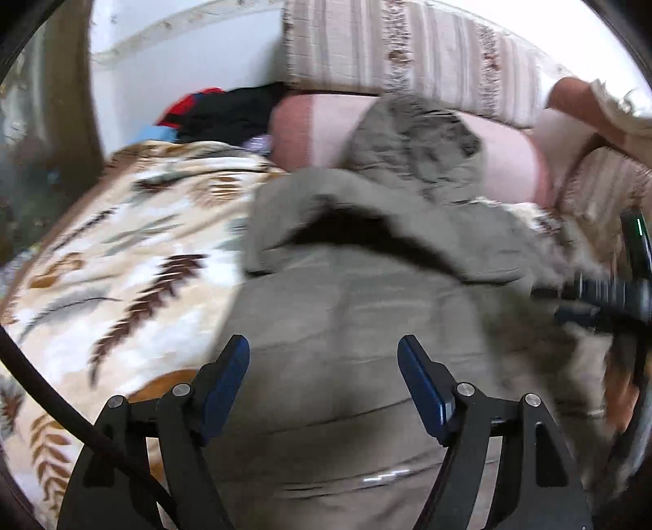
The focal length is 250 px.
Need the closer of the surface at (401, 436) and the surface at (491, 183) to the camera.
The surface at (401, 436)
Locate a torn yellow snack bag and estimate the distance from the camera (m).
This image doesn't seem to have a torn yellow snack bag in it.
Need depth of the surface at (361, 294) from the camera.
~0.237 metres
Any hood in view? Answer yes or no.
Yes
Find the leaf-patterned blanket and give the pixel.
(122, 261)
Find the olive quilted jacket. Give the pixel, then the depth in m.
(358, 334), 0.205 metres
